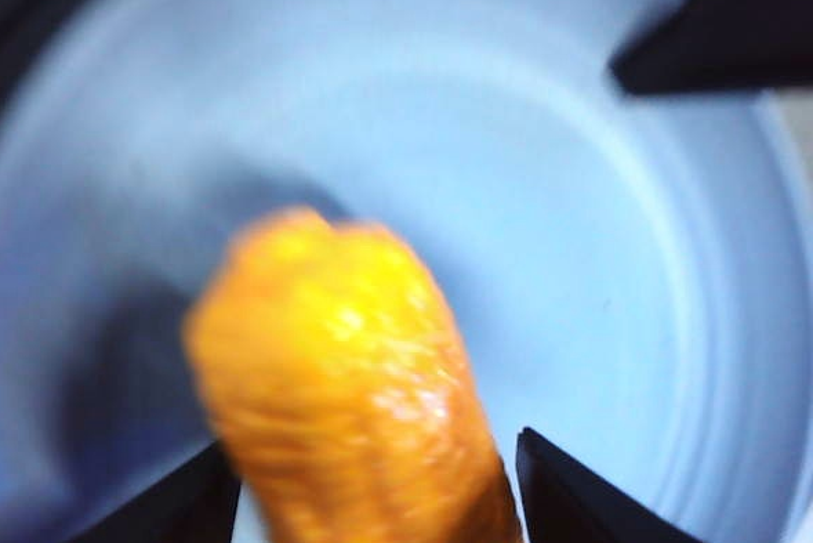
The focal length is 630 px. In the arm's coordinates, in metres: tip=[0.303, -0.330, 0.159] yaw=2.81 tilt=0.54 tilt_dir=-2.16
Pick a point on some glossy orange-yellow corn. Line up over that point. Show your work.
Glossy orange-yellow corn: at (343, 408)
Where the gripper would land: (386, 448)
Gap right in the picture ~ -0.011 m
Gap up in the picture ~ 0.008 m
Picture right, in the arm's axes = (cos(yaw), sin(yaw)) = (cos(2.81), sin(2.81)) = (-0.946, 0.326)
Picture up, in the arm's axes = (-sin(yaw), cos(yaw)) = (-0.326, -0.946)
Move = gap right * picture right + gap up * picture up = -0.011 * (-0.946, 0.326) + 0.008 * (-0.326, -0.946) = (0.008, -0.011) m
Goal = tip + move = (0.303, -0.330) + (0.008, -0.011) = (0.311, -0.341) m
Distance to move = sqrt(0.008**2 + (-0.011)**2) = 0.014 m
Already lined up (within 0.02 m)? 0.014 < 0.02, so yes
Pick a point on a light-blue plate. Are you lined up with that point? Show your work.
Light-blue plate: at (620, 270)
Where the gripper would land: (386, 448)
Gap right in the picture ~ 0.083 m
Gap up in the picture ~ 0.050 m
Picture right, in the arm's axes = (cos(yaw), sin(yaw)) = (cos(2.81), sin(2.81)) = (-0.946, 0.326)
Picture up, in the arm's axes = (-sin(yaw), cos(yaw)) = (-0.326, -0.946)
Move = gap right * picture right + gap up * picture up = 0.083 * (-0.946, 0.326) + 0.050 * (-0.326, -0.946) = (-0.095, -0.020) m
Goal = tip + move = (0.303, -0.330) + (-0.095, -0.020) = (0.208, -0.350) m
Distance to move = sqrt((-0.095)**2 + (-0.020)**2) = 0.097 m
Lined up (within 0.02 m)? 0.097 >= 0.02, so no
